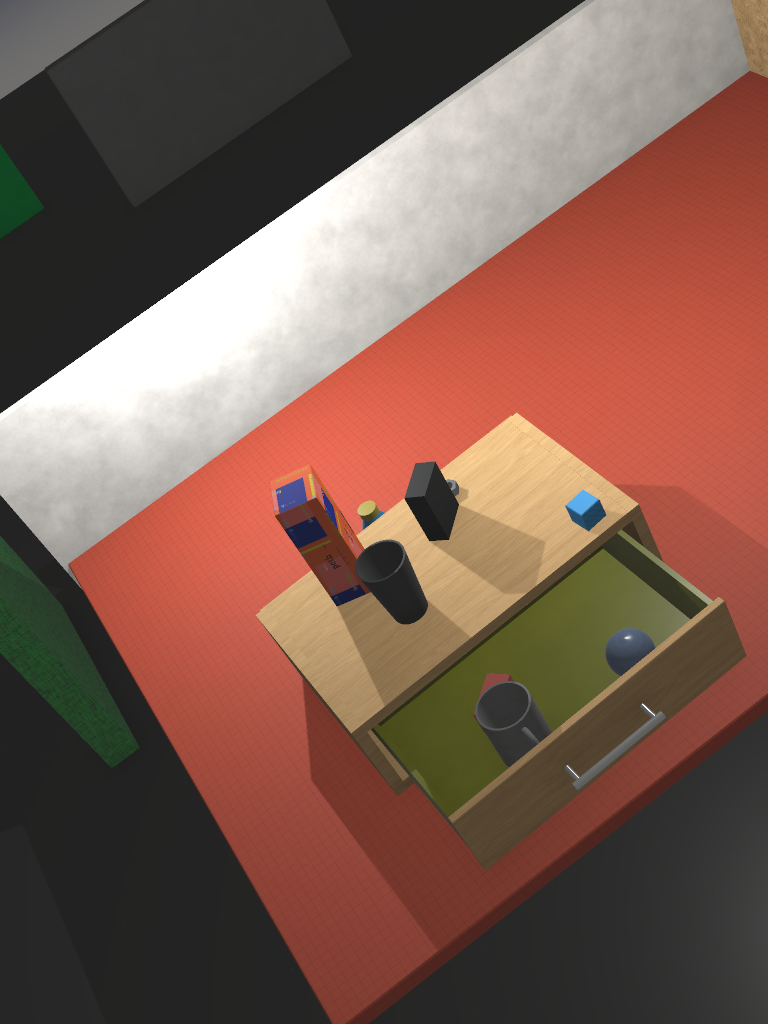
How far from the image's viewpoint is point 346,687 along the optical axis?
1.969 m

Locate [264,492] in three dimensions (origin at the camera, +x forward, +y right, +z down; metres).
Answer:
(2.575, -0.210, -0.034)

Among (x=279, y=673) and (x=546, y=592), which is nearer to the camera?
(x=546, y=592)

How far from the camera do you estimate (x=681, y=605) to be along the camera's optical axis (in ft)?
6.496

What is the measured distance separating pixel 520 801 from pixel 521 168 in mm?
1328

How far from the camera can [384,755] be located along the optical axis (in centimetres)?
204.9

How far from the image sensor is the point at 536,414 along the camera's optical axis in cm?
242.2

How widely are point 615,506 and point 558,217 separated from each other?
951mm

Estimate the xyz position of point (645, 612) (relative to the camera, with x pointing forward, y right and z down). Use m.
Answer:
(2.027, 0.362, 0.139)

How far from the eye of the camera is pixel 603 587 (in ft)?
6.848

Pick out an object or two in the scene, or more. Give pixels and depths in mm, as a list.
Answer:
- box (431, 501): 2035 mm
- cup (392, 580): 1926 mm

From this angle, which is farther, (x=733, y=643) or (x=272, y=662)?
(x=272, y=662)

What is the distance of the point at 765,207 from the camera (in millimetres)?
2539

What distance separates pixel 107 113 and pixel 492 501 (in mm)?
3001

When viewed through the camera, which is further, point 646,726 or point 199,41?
point 199,41

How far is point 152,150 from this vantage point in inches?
187.10

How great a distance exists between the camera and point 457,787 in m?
1.958

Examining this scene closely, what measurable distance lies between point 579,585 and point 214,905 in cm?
111.8
